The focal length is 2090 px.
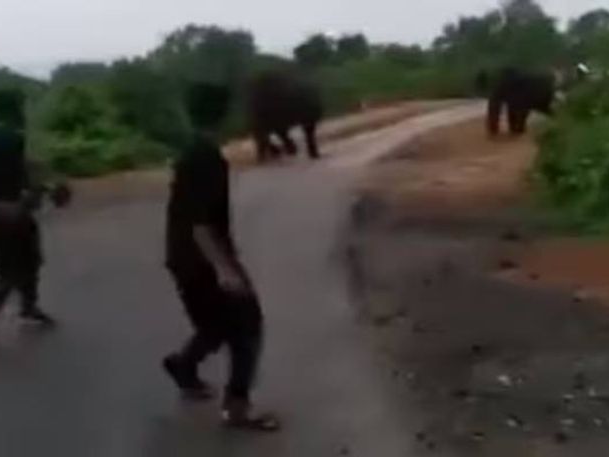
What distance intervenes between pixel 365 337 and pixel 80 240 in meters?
7.92

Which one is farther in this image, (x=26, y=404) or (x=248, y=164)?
(x=248, y=164)

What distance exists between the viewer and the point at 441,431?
9.21m

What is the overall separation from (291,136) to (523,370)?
2184 centimetres

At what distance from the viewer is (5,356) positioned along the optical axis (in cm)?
1200

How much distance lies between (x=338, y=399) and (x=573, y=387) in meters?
1.16

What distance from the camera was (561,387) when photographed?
1023 cm

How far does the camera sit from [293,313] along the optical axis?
1364cm

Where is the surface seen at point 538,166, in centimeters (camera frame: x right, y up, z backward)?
(258, 68, -2293)

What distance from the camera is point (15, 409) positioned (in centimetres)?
1009

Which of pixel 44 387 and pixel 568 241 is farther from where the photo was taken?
pixel 568 241

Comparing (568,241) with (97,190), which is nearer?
(568,241)

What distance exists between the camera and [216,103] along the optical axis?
30.7 ft

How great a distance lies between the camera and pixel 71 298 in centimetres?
1501

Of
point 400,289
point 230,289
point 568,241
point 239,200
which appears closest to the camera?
point 230,289

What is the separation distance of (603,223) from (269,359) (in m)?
7.62

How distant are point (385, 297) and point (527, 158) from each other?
45.3ft

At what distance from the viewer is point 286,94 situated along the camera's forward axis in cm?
2938

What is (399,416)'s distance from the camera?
31.5 ft

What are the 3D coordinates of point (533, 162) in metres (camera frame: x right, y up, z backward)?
(2.66, 0.77, -24.19)

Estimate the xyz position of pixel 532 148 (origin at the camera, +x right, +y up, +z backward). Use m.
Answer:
(3.27, 1.15, -29.89)

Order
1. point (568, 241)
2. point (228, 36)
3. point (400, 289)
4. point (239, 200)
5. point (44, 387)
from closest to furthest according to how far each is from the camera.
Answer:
point (44, 387), point (400, 289), point (568, 241), point (239, 200), point (228, 36)

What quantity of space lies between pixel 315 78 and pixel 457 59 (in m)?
19.4
